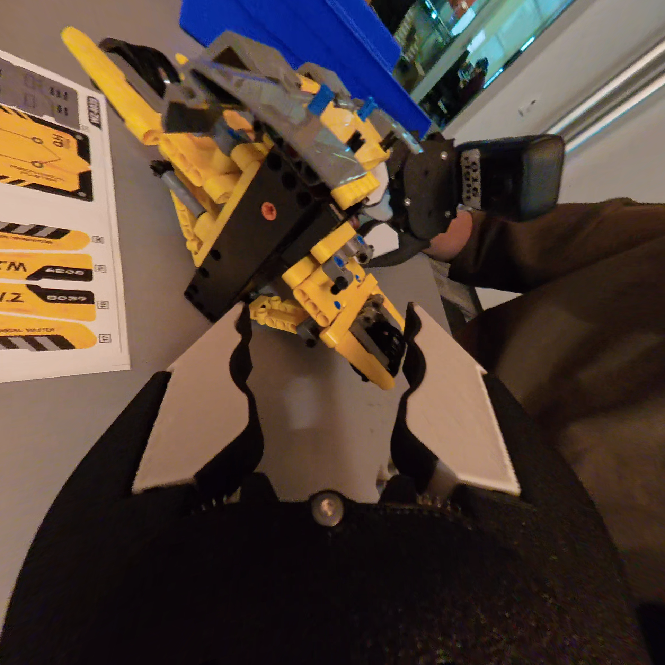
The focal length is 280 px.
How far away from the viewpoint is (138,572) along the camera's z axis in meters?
0.044

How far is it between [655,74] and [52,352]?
3.526 meters

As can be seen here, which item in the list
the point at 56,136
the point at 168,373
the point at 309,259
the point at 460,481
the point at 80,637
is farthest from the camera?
the point at 56,136

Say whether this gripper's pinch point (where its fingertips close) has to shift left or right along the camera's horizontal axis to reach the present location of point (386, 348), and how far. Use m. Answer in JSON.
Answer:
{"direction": "right", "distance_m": 0.027}

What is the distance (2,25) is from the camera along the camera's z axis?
0.531ft

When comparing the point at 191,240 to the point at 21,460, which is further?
the point at 191,240

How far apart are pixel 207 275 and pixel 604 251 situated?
453 millimetres

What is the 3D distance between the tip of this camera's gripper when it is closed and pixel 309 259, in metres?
0.037

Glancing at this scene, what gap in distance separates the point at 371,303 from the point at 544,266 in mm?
367

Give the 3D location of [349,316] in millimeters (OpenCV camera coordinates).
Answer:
(8, -8, 133)

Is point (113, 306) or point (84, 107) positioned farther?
point (84, 107)

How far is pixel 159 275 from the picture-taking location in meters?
0.163

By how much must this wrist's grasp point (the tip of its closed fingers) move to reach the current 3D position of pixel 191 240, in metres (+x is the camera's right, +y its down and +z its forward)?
(-0.081, -0.038, 0.007)

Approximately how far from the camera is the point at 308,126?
3.57 inches

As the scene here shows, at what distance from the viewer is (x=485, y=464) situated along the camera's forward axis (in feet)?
0.209

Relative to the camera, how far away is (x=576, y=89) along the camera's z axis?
7.520 ft

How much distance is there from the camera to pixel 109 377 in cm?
12.9

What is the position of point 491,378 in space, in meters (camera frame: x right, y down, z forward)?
(0.050, 0.014, 0.088)

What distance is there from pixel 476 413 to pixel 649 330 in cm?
34.9

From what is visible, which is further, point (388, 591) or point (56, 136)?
point (56, 136)

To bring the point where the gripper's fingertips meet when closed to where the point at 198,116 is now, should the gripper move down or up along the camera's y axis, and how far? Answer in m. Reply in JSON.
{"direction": "up", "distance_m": 0.063}

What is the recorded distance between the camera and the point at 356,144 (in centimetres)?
11.0

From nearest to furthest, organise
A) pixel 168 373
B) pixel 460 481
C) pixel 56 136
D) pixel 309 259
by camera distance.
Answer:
pixel 460 481
pixel 168 373
pixel 309 259
pixel 56 136

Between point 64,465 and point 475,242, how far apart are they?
484mm

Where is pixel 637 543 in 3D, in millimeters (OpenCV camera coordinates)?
(274, 190, 251)

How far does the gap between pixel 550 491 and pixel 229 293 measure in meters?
0.141

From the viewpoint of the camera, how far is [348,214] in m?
0.114
